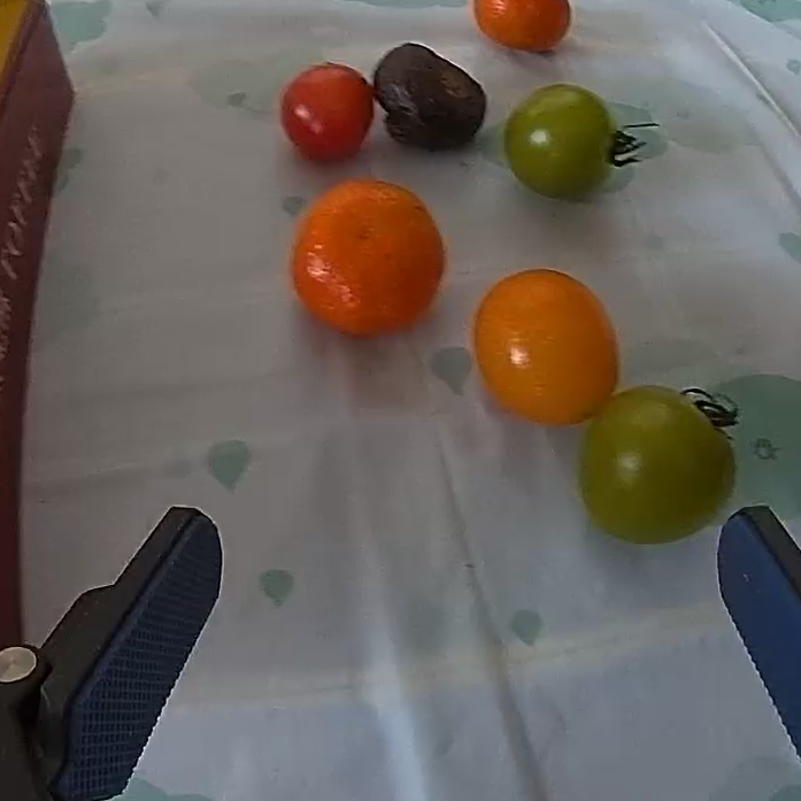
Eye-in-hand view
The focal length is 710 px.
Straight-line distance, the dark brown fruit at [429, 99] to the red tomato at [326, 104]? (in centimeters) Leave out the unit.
3.2

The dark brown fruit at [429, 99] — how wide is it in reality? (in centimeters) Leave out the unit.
3.8

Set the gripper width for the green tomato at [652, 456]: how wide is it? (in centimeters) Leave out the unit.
3.5

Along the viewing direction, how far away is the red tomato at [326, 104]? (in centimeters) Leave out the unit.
20.9

